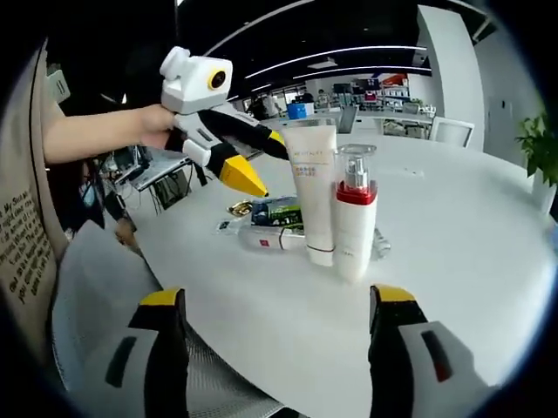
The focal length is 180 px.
What is the depth value of the spot at [220, 149] in centimetres? A rough figure will do. 16 cm.
At what distance from the camera does the spot at [289, 247] appear in centimetres? A rough figure will do. 30 cm.
Which of the spot at [281, 168] and the spot at [396, 109] is at the greater distance from the camera? The spot at [396, 109].
Range to the spot at [408, 156] in centimetres? A rough figure will do. 54 cm.
Looking at this photo, what's the depth of the spot at [393, 154] in centimetres? A rough figure will do. 58 cm.
I'd like the distance from the camera to the spot at [294, 208]. [centimetres] A rough figure will do. 40 cm.
What is the direct line distance between the spot at [393, 154] and the spot at [396, 109] in centimetres? A rough figure will do. 497 cm.
